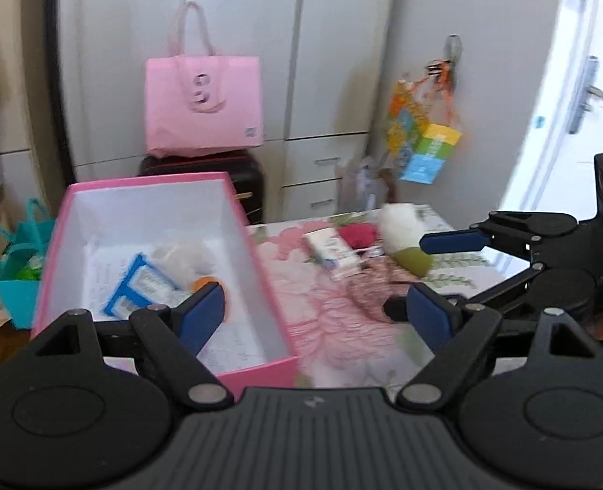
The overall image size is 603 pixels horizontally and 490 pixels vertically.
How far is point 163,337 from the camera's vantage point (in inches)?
3.30

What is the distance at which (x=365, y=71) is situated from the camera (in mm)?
1160

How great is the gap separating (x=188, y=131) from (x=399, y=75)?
2.381 feet

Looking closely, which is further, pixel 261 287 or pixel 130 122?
pixel 130 122

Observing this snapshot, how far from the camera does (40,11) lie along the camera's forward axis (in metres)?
0.76

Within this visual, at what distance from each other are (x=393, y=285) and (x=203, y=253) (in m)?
0.24

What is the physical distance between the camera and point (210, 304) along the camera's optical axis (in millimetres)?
135

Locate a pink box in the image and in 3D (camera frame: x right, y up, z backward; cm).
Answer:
(64, 239), at (-25.8, -0.1, -33.7)

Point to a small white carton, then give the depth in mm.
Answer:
(333, 250), 500 mm

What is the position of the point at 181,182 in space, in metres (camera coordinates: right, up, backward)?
(-0.151, 0.076, -0.437)

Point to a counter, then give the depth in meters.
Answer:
(333, 342), 0.402 meters

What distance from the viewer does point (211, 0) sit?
0.81 meters

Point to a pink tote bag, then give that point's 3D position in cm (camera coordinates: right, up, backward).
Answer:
[203,107], at (-26.0, 35.6, -88.8)

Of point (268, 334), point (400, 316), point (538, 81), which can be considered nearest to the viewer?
point (400, 316)

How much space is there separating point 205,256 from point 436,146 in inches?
28.55

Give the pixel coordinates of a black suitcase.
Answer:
[206, 166]

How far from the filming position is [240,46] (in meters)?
0.93

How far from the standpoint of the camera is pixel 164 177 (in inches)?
16.83

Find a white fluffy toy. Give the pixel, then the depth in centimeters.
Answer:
(399, 222), 49.0 centimeters

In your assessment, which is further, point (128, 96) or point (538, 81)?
point (128, 96)

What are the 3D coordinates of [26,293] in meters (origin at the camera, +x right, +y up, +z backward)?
(-0.717, -0.150, -0.750)

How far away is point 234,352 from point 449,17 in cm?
102.5

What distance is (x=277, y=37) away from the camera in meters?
0.96
